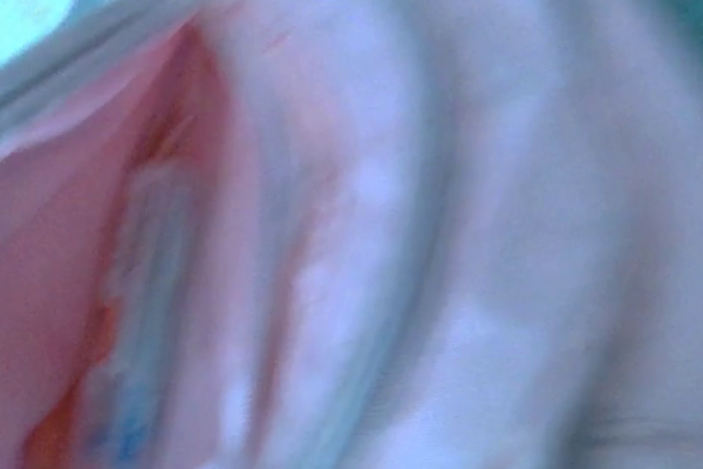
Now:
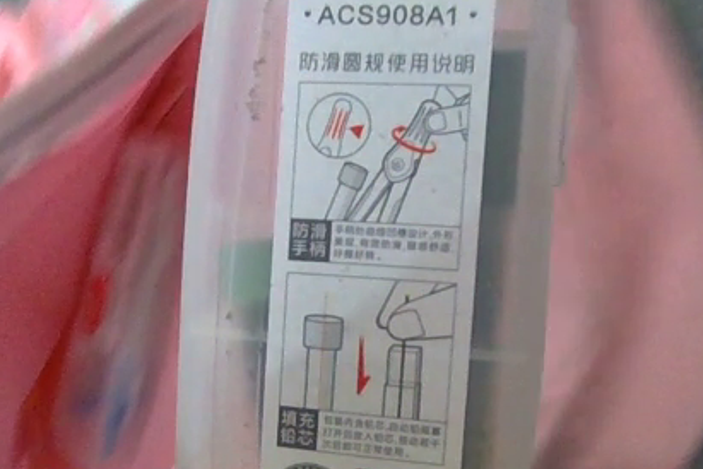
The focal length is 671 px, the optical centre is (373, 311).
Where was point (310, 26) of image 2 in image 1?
out of view
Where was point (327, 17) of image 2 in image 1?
out of view
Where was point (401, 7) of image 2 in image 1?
out of view
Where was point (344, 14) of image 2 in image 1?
out of view
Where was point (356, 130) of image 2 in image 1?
out of view
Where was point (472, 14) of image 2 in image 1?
out of view
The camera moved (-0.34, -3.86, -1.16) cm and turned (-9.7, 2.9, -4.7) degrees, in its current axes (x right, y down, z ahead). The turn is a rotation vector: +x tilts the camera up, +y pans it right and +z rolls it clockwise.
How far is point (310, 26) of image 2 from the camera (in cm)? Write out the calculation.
Match in image 1: out of view, so can't triangulate
Estimated depth ≈ 7.4 cm
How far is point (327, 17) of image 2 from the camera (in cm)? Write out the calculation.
Match in image 1: out of view, so can't triangulate
Estimated depth ≈ 7.3 cm
